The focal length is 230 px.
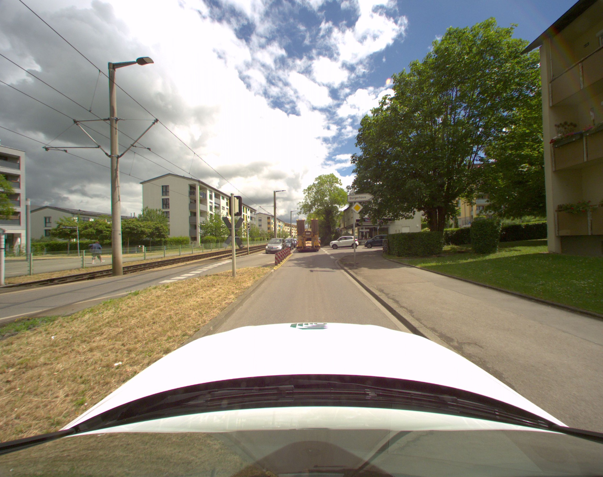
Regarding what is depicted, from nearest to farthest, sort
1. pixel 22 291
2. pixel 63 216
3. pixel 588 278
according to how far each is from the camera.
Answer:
pixel 588 278, pixel 22 291, pixel 63 216

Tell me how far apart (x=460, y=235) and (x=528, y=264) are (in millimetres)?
13518

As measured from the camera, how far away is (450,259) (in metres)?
10.3

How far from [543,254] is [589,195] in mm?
3368

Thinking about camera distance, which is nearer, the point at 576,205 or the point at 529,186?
the point at 576,205

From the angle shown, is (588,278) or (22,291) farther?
(22,291)

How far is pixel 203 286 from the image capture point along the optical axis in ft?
22.0

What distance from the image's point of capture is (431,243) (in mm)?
13342

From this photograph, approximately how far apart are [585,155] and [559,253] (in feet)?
12.5

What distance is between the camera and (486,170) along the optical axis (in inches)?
439

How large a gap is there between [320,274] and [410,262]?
4692 millimetres

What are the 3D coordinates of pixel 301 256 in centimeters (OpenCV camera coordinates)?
(-33, 159, 1870)

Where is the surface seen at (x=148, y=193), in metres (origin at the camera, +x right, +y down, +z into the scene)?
(-33.25, -9.16, 47.63)

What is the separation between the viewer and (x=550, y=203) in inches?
388

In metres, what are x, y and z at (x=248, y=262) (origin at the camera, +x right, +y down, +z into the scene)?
(-3.67, 1.61, 14.41)

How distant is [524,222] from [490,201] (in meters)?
4.54

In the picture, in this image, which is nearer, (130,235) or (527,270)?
(527,270)

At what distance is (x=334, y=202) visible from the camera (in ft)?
117

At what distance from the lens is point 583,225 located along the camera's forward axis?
8.70m

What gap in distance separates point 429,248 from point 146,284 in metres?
14.0

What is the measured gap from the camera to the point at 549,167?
32.2 ft

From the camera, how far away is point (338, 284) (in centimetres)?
740

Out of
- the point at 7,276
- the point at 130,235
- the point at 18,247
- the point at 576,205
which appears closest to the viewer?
the point at 576,205
